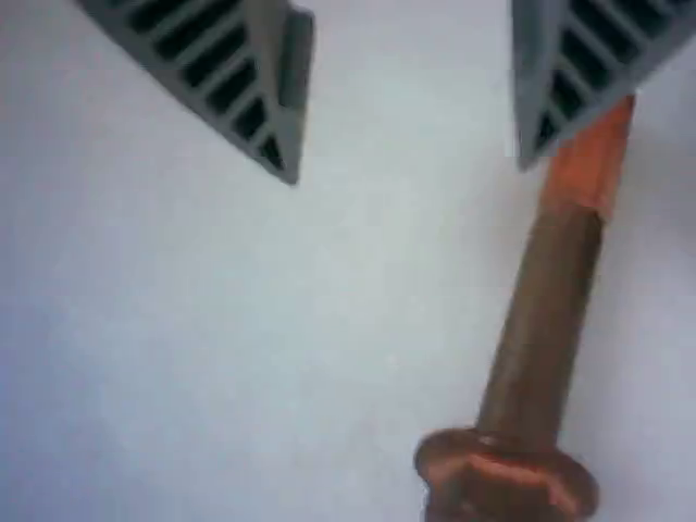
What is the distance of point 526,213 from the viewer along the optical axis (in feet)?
0.584

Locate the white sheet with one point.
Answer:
(219, 360)

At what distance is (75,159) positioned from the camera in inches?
6.81

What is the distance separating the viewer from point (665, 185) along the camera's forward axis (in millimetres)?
172

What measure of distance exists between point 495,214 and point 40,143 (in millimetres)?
162

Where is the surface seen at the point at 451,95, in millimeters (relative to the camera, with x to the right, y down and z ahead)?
(34, -54, 162)

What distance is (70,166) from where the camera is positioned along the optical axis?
0.572 ft

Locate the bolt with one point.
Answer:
(541, 327)

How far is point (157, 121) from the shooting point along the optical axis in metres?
0.167

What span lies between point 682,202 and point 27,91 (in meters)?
0.228

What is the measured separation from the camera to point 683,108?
161 mm

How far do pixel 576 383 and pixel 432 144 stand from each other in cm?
12.1

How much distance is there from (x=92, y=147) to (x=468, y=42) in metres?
0.131

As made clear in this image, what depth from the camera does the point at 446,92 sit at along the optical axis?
0.529 ft

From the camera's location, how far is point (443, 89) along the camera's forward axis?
161 mm

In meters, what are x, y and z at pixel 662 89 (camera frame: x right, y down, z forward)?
(0.102, -0.055, 0.159)
